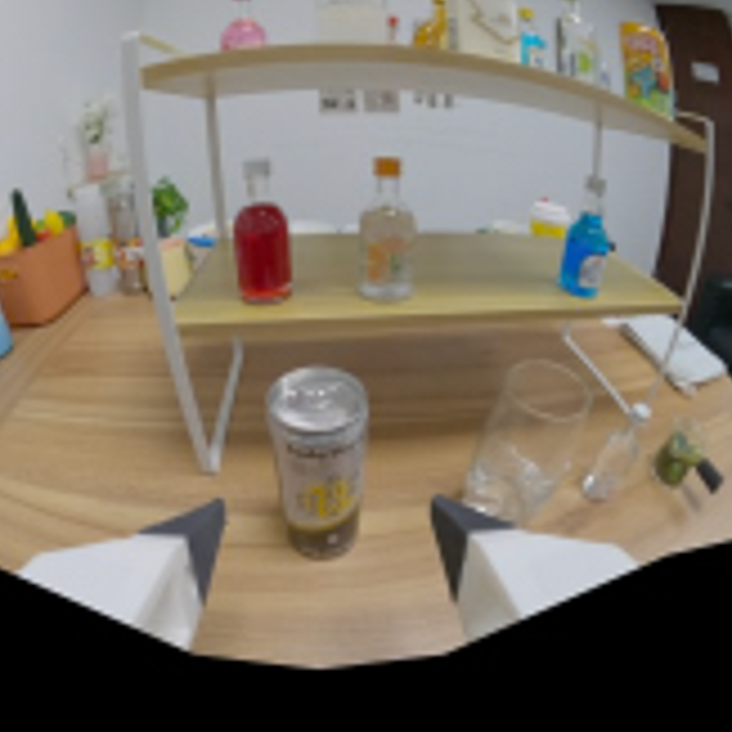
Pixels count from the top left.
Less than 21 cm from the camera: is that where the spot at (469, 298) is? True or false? False
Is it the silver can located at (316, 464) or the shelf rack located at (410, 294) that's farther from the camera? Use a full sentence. Of the silver can located at (316, 464) and the shelf rack located at (410, 294), the camera is farther from the shelf rack.
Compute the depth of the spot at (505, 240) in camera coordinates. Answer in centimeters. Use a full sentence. In camera coordinates, the spot at (505, 240) has a depth of 41.5 cm.
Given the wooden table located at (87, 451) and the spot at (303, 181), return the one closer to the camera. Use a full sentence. Comparing the wooden table located at (87, 451) with the spot at (303, 181), the nearer to the camera is the wooden table located at (87, 451).
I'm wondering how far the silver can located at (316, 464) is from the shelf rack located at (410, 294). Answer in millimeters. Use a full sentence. A straight line from the shelf rack located at (410, 294) to the silver can located at (316, 464) would be 142 mm long.
